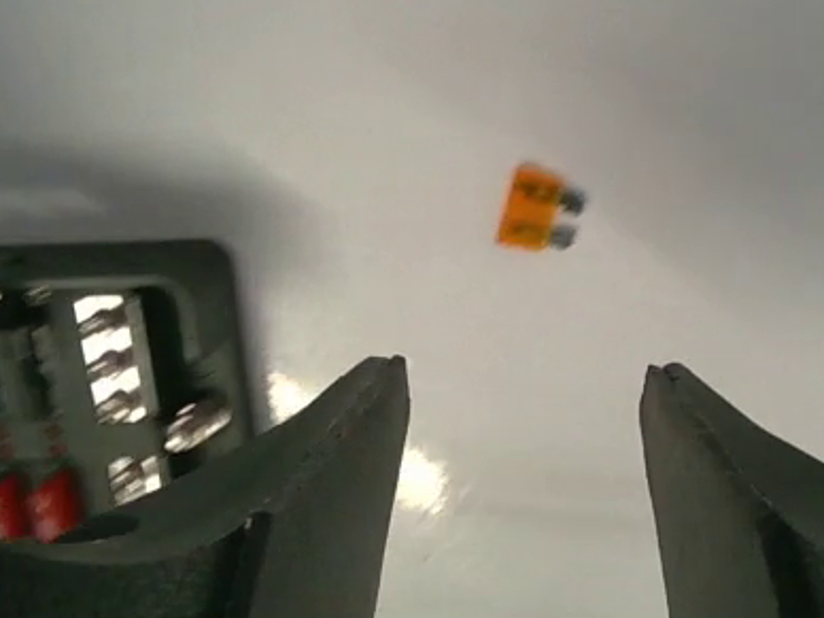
the small red fuse at pixel [54, 504] depth value: 192 millimeters
the small red fuse at pixel [54, 504] lateral offset from jaws: left: 107 millimeters
